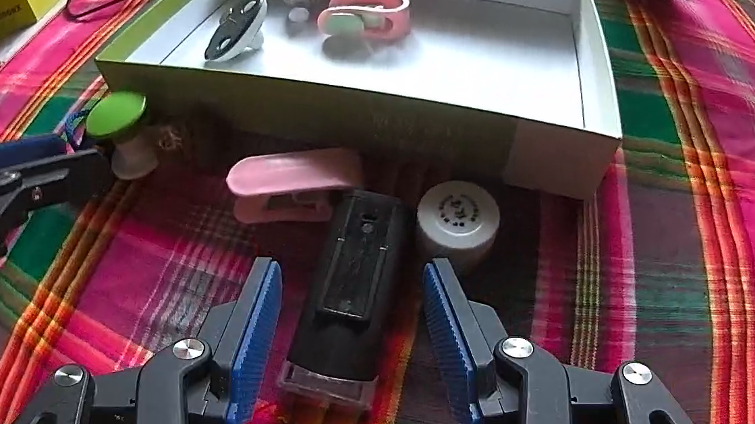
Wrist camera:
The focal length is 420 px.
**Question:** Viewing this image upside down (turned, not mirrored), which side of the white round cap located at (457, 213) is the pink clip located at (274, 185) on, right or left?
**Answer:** Right.

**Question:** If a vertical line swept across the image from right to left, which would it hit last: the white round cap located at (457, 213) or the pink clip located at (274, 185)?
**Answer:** The pink clip.

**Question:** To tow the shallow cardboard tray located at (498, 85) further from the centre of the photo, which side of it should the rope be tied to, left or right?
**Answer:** Right.

